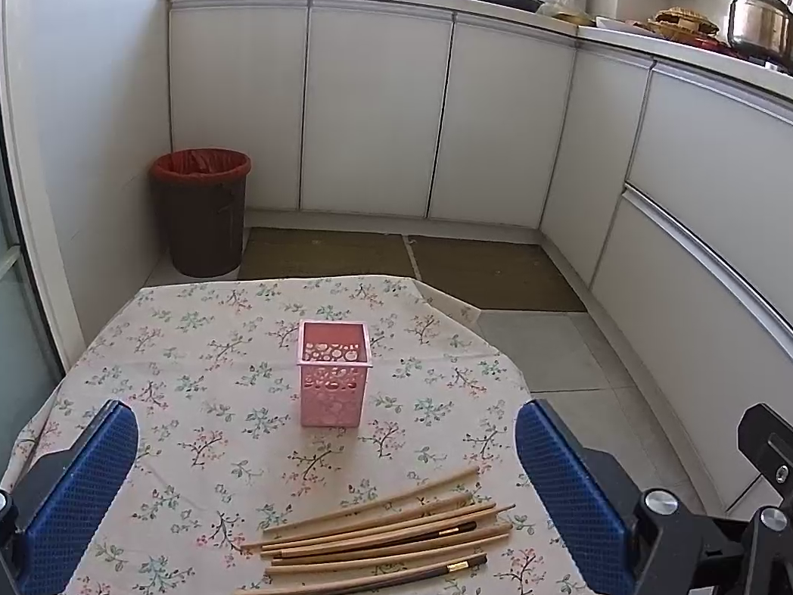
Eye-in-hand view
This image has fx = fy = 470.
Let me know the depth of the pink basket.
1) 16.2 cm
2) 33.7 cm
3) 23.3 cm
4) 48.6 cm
4
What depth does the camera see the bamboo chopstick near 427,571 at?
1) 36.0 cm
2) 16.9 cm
1
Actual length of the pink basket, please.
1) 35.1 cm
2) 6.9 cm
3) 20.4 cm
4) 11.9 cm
4
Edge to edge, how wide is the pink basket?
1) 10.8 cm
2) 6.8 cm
2
